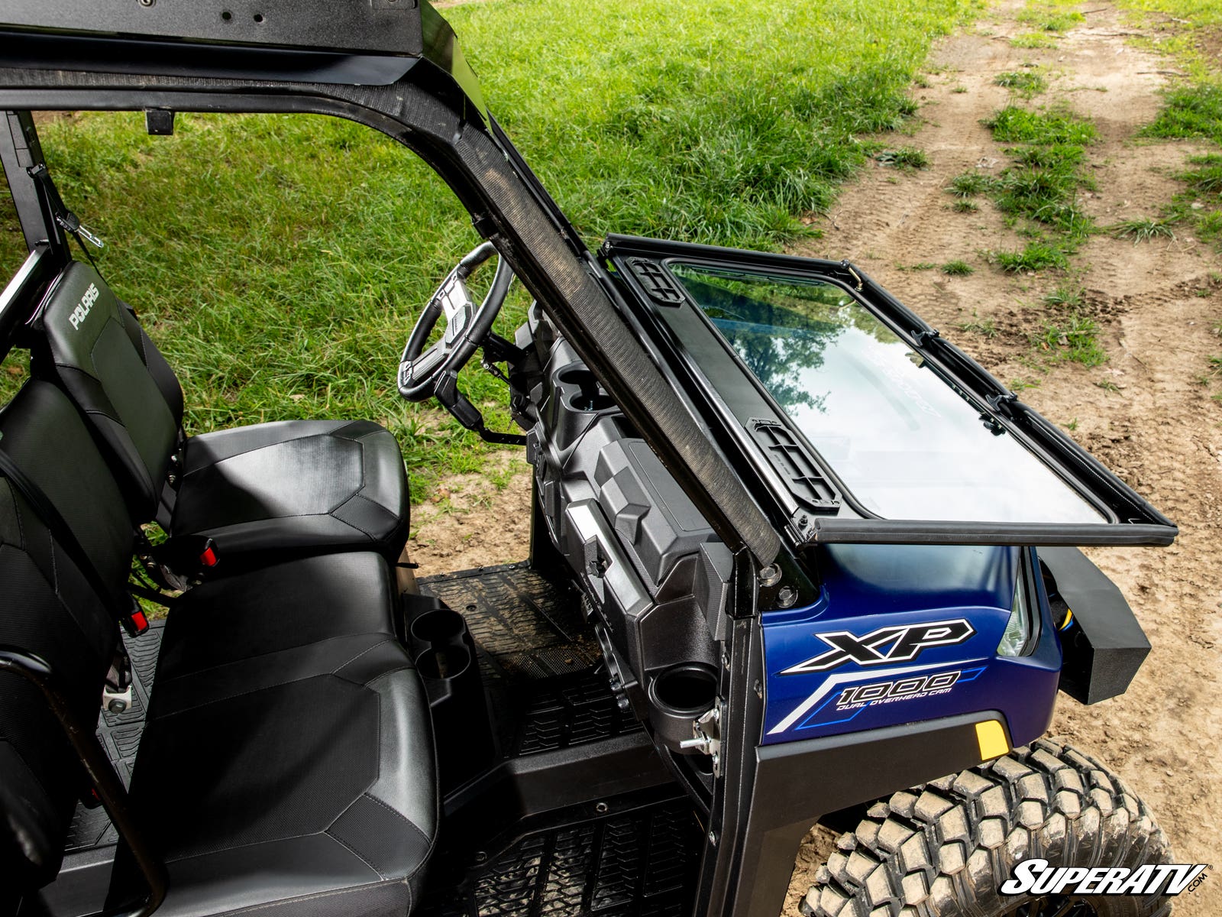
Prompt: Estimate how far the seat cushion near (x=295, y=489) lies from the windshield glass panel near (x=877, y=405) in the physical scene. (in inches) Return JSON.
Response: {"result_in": 53.1}

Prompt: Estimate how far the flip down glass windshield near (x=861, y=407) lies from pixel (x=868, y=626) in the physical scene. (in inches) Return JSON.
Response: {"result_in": 15.3}

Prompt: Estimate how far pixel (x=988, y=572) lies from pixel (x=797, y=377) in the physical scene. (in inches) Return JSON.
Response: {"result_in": 17.8}

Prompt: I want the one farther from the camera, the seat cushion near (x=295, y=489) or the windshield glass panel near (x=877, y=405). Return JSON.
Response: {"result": "seat cushion"}

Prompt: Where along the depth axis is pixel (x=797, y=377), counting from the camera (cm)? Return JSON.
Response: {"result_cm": 200.3}

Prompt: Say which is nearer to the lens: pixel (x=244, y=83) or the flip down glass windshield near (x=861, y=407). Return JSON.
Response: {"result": "pixel (x=244, y=83)"}

